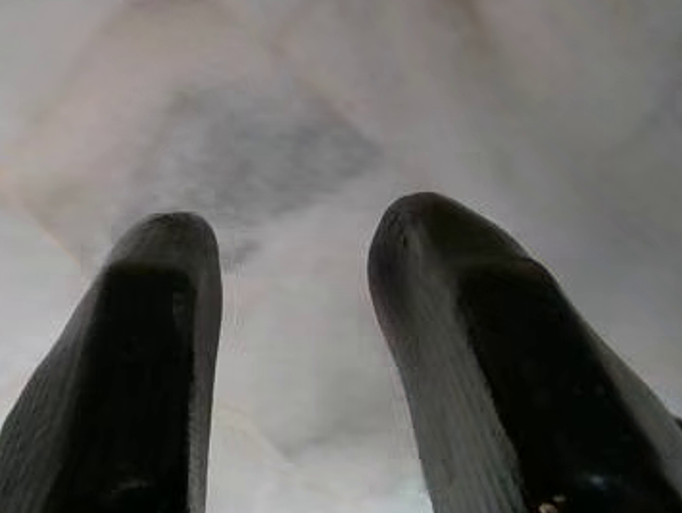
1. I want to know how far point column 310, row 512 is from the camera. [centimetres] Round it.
66 cm
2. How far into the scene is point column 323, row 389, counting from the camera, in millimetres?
665 mm
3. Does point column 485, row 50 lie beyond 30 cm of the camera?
yes
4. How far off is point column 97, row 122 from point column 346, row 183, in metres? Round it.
0.23 m
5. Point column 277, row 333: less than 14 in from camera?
no
